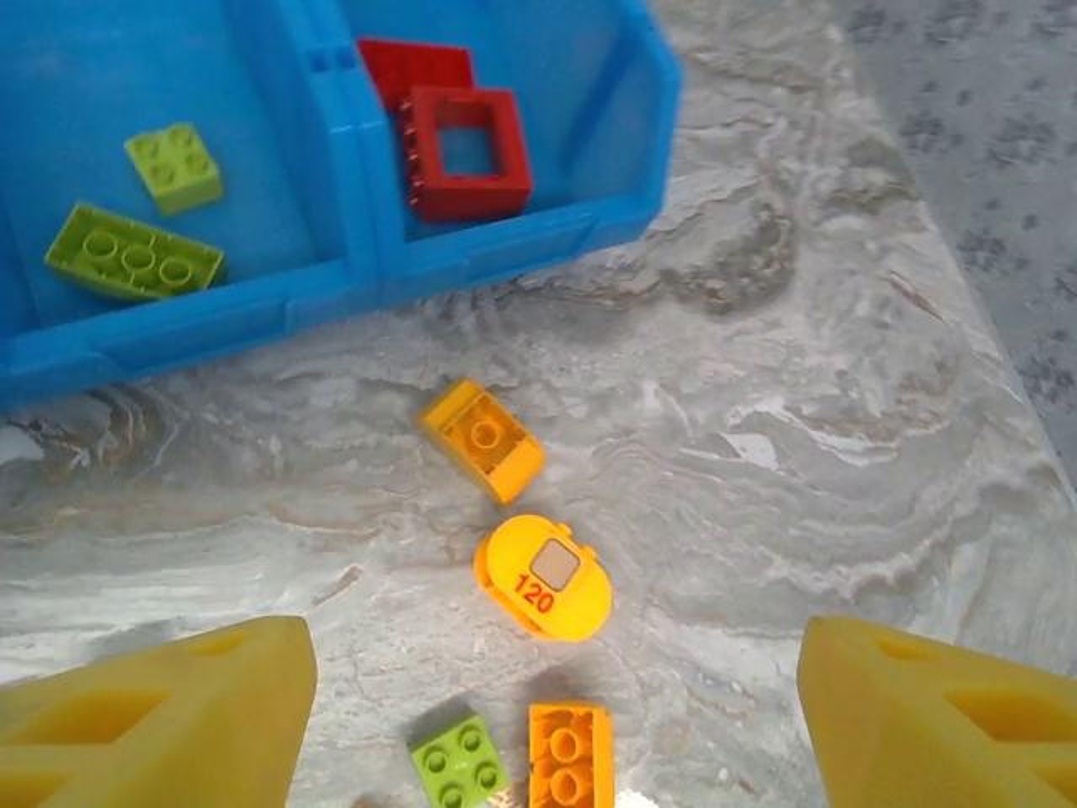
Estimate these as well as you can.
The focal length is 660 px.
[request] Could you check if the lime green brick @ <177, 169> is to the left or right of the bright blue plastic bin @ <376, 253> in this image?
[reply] left
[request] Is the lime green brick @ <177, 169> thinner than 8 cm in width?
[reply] yes
